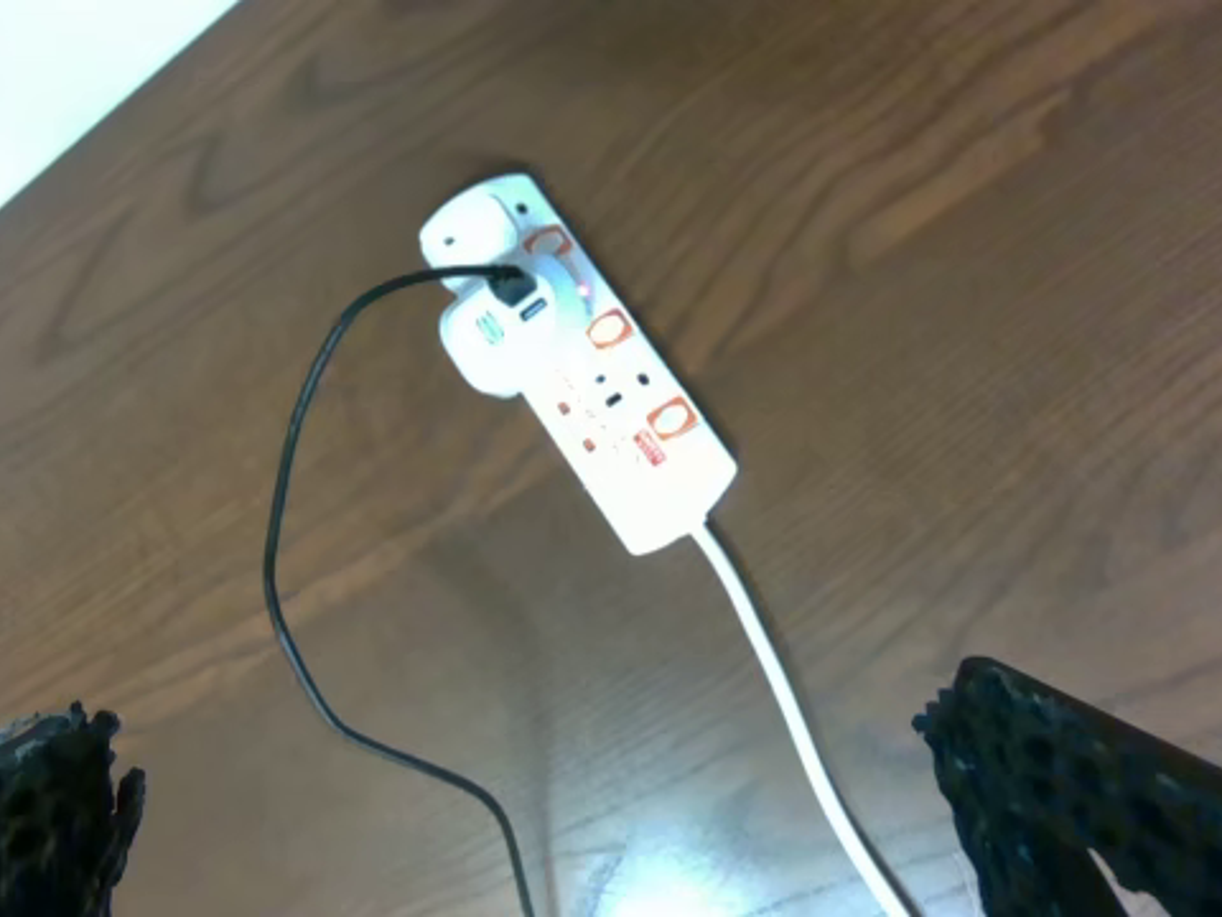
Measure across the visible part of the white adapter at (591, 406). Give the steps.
Physical size ~ 20.5 cm
Edge pixels: (446, 206), (684, 534)
Size in pixels = sqrt((684 - 446)**2 + (534 - 206)**2) = 405 px
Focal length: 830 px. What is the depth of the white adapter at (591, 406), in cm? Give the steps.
Depth = focal length * physical size / size in pixels = 830 * 20.5 / 405 = 42.0 cm
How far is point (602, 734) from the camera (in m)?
0.418
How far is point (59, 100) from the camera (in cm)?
50.1
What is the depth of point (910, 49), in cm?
40.1
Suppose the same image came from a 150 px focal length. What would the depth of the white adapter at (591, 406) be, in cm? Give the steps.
Depth = focal length * physical size / size in pixels = 150 * 20.5 / 405 = 7.6 cm
